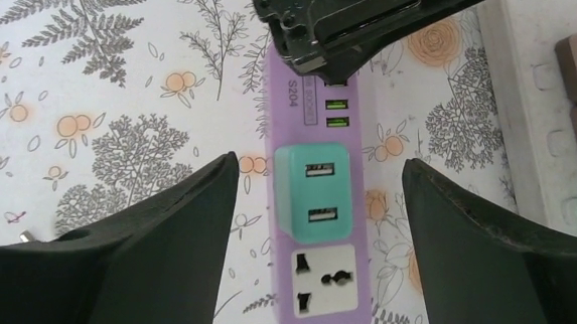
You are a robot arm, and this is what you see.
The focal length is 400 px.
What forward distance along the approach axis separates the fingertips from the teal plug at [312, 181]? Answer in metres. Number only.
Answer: 0.005
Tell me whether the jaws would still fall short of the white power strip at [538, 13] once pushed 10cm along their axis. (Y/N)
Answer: Y
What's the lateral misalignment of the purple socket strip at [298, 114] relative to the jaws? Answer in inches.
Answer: left by 0.5
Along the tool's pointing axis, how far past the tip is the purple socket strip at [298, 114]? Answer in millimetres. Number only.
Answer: 51
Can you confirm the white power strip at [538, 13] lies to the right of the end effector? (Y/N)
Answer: Y
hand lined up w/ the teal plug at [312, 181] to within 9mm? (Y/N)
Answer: N
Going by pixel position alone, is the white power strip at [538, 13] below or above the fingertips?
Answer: above
